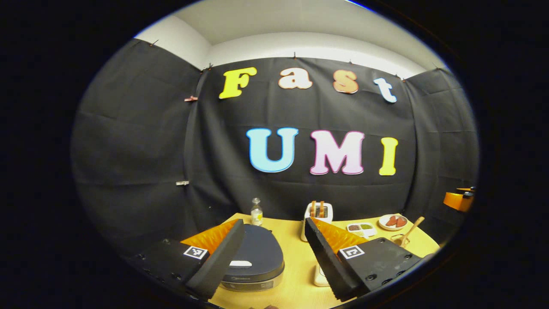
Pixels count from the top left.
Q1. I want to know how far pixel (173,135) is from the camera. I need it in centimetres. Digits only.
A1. 80.3

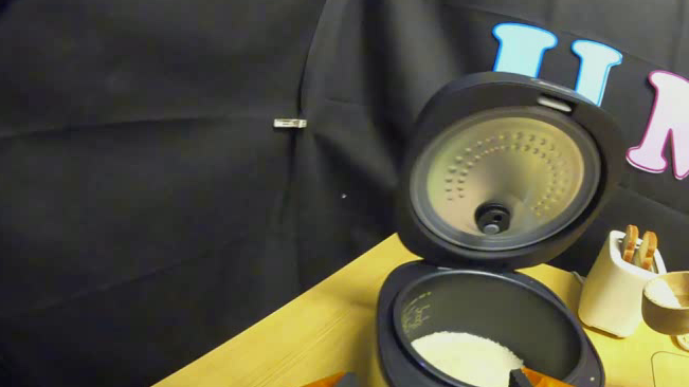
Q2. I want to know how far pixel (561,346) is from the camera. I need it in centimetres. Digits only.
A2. 27.1

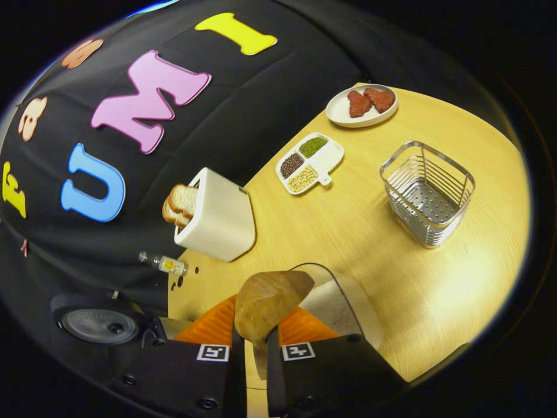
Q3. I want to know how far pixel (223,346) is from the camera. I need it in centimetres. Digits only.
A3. 5.9

